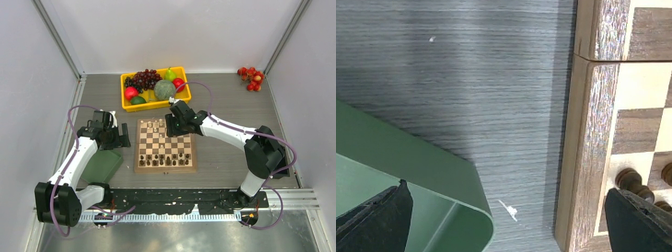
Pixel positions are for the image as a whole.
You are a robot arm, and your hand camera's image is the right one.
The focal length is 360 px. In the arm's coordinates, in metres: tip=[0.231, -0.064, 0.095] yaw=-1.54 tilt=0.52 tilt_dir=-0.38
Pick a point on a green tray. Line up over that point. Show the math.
Green tray: at (352, 134)
Going straight down, the gripper lands at: (481, 127)
Error right in the image: about -0.067 m
Error up in the image: about 0.015 m
Image right, in the arm's axes = (cos(yaw), sin(yaw)) = (cos(-1.54), sin(-1.54)) = (0.031, -1.000)
Image up, in the arm's axes = (-sin(yaw), cos(yaw)) = (1.000, 0.031)
Move = error right * image right + error up * image up = -0.067 * (0.031, -1.000) + 0.015 * (1.000, 0.031) = (0.013, 0.067) m
Target = tip + move = (0.231, -0.064) + (0.013, 0.067) = (0.244, 0.003) m
Distance to move = sqrt(0.013^2 + 0.067^2) = 0.068 m
Lined up to begin with (within 0.02 m)? 0.068 >= 0.02, so no
